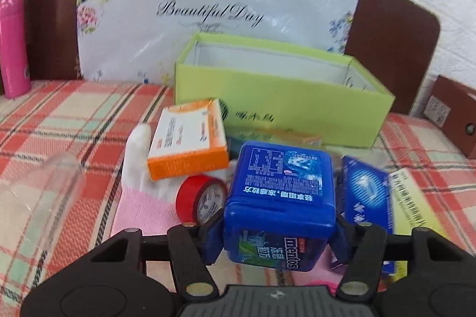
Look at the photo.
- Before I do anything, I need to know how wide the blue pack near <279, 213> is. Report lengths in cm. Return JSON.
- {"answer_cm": 4.9}
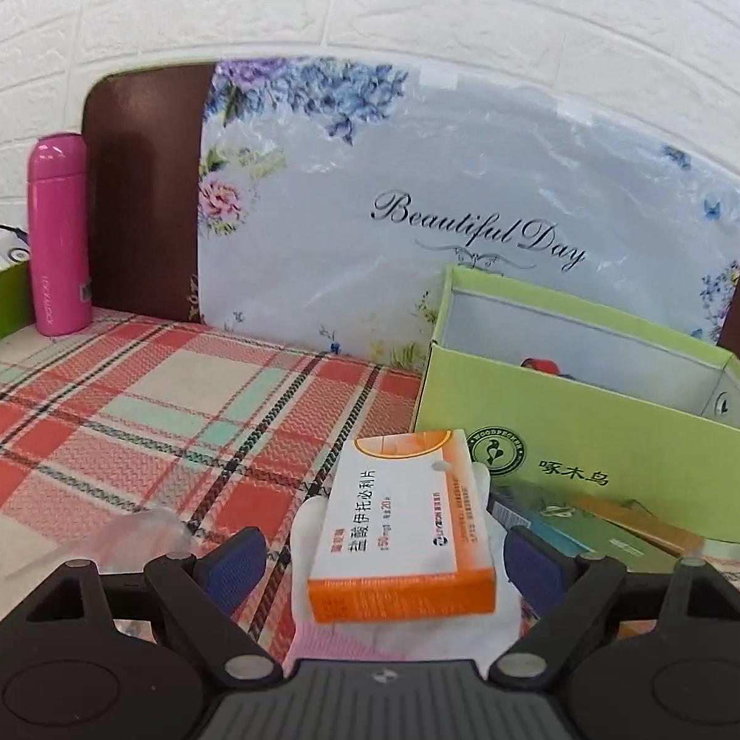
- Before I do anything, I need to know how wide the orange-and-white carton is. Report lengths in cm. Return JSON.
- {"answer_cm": 6.3}
